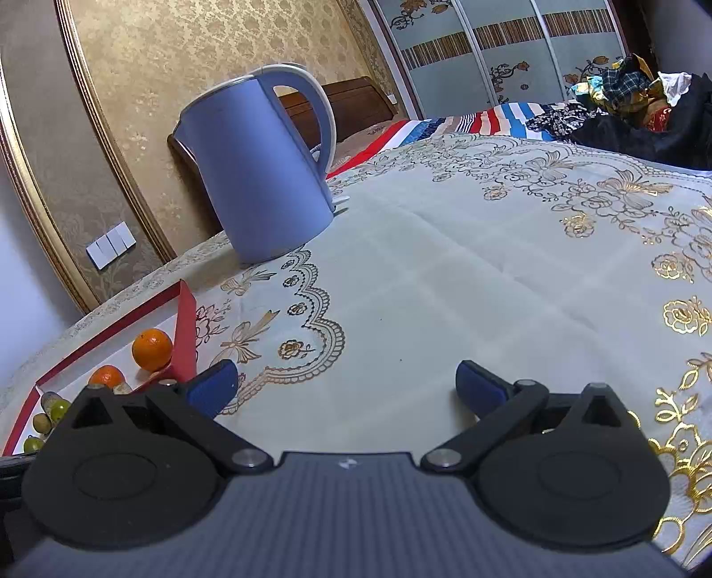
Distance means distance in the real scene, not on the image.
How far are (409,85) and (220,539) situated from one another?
3871 mm

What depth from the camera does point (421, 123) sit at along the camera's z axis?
1.837m

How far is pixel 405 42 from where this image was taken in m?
2.842

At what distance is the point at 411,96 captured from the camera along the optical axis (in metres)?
3.193

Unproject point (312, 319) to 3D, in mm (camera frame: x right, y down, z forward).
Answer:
(-27, 30, 260)

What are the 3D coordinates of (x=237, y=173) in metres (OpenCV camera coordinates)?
(-0.133, -0.131, 0.375)

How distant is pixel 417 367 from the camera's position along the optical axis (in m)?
0.179

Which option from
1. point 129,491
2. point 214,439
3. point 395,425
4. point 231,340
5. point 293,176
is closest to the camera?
point 129,491

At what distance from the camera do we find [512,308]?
0.605 feet

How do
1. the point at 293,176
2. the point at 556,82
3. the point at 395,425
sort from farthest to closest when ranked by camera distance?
the point at 556,82 → the point at 293,176 → the point at 395,425

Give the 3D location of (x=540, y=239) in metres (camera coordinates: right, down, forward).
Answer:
(0.153, -0.033, 0.228)

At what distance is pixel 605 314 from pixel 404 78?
374.5 centimetres

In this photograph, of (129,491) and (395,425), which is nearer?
(129,491)

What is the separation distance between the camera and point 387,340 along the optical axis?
0.681 ft

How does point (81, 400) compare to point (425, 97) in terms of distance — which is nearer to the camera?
point (81, 400)

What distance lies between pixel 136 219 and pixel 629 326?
1285 mm

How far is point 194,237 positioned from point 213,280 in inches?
36.65

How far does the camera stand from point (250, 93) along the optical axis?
348 millimetres

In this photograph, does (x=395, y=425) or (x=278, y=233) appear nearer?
(x=395, y=425)

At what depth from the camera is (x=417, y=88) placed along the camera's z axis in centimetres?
313.8

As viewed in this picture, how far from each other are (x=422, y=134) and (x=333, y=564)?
194.7 centimetres

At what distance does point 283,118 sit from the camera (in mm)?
385

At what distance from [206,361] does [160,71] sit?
1438 millimetres
